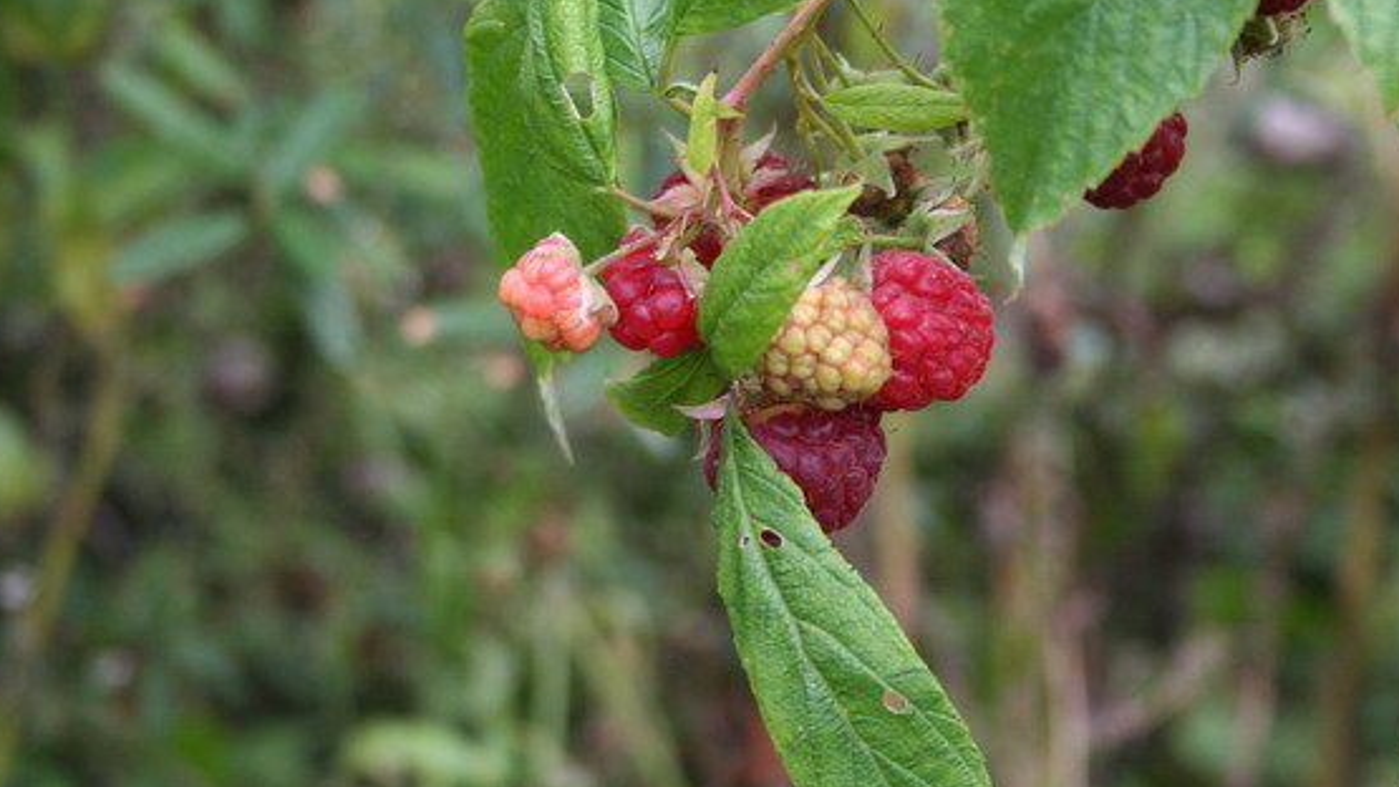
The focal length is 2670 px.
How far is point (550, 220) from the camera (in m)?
0.30
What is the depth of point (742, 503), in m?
0.27
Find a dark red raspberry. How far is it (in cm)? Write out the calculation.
Pixel: (820, 457)
Edges: (717, 432), (883, 467)
Apparent size = sqrt((883 - 717)**2 + (467 - 432)**2) = 170 px
Real size ~ 1.8 cm
Depth = focal length * real size / apparent size = 2670 * 1.8 / 170 = 28.3 cm
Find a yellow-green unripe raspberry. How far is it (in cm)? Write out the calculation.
Pixel: (828, 349)
Edges: (772, 394), (875, 306)
Apparent size = sqrt((875 - 772)**2 + (394 - 306)**2) = 135 px
Real size ~ 1.4 cm
Depth = focal length * real size / apparent size = 2670 * 1.4 / 135 = 27.7 cm
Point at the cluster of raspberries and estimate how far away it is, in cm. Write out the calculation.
Pixel: (800, 361)
Edges: (507, 276), (971, 387)
Apparent size = sqrt((971 - 507)**2 + (387 - 276)**2) = 477 px
Real size ~ 5.0 cm
Depth = focal length * real size / apparent size = 2670 * 5.0 / 477 = 28.0 cm
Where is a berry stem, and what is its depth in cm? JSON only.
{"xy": [777, 49], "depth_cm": 27.3}
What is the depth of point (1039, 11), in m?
0.24
